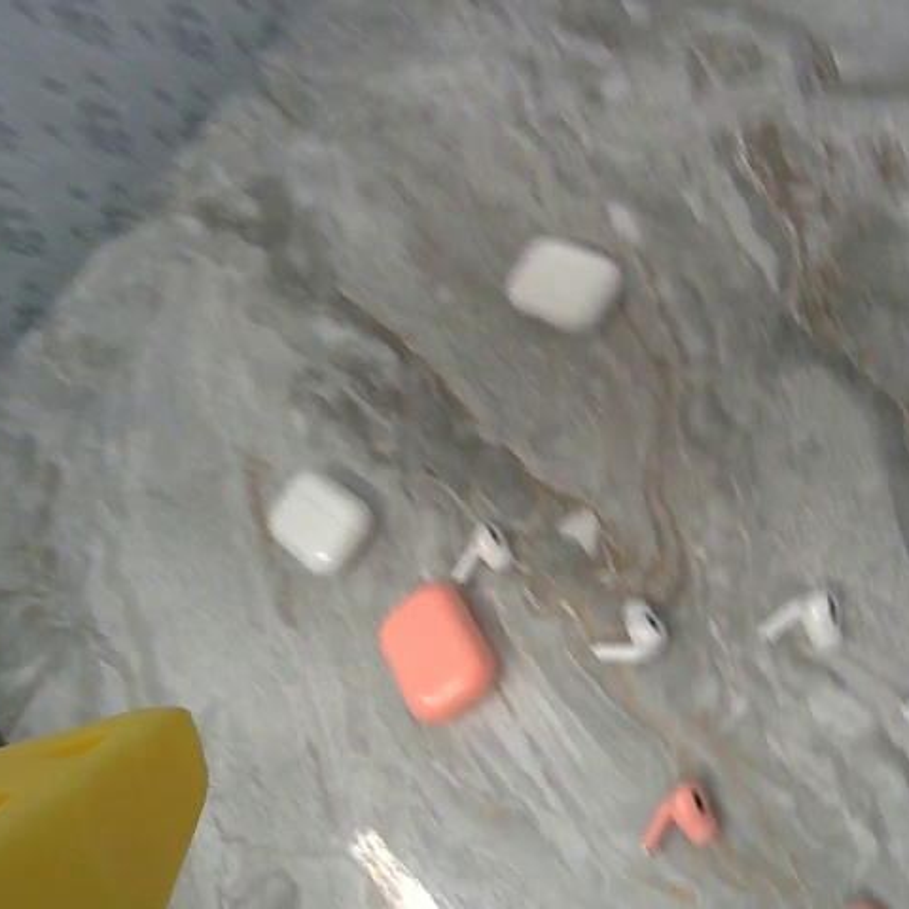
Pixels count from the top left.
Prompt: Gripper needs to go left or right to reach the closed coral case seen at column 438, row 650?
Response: left

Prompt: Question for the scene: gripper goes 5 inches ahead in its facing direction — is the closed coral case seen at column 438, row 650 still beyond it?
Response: Yep.

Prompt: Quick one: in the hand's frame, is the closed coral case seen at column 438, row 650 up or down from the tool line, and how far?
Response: Down 5.9 inches.

